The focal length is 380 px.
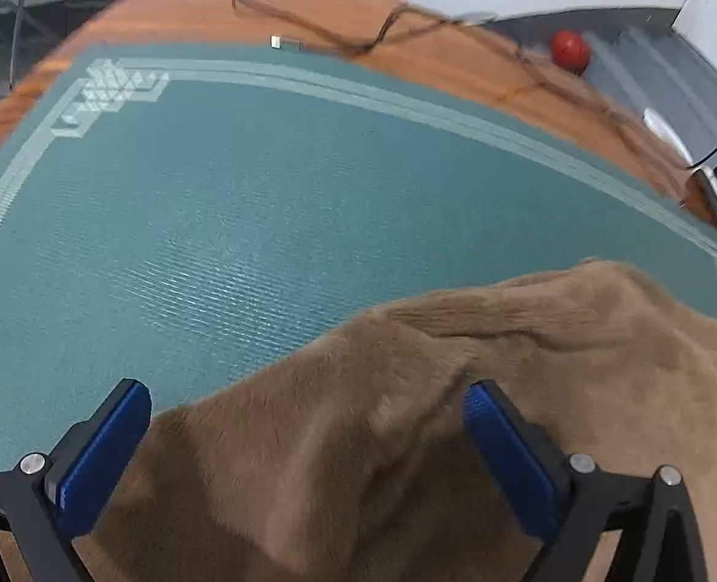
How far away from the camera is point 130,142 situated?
16.8cm

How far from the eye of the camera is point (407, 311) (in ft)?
0.412

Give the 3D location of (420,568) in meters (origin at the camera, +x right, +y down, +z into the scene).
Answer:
(0.025, 0.097, 0.104)

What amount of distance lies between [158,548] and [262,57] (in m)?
0.287

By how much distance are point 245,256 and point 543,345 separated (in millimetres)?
130

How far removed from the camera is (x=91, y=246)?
0.139m

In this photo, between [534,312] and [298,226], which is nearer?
[534,312]

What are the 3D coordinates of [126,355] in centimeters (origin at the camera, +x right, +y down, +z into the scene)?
(-8.9, 2.6, 12.4)

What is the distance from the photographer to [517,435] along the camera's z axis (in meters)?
0.083

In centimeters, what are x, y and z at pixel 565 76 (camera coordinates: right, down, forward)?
(26.5, -25.3, 35.4)

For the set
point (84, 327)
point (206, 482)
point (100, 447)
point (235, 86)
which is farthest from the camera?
point (235, 86)

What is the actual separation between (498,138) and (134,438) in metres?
0.271

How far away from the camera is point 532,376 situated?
0.454 feet

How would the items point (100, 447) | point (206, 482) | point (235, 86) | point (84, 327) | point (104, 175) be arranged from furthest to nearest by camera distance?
1. point (235, 86)
2. point (104, 175)
3. point (84, 327)
4. point (206, 482)
5. point (100, 447)

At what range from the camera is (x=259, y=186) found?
17.3 cm

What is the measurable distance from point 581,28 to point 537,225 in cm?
183.5

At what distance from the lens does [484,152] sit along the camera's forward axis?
22.8 centimetres

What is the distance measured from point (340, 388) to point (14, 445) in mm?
135

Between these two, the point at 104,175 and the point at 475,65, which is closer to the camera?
the point at 104,175

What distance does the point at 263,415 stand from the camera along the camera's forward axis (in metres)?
0.108

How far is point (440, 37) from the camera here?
31.1 cm

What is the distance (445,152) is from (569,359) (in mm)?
139

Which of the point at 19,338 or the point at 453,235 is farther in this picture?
the point at 453,235
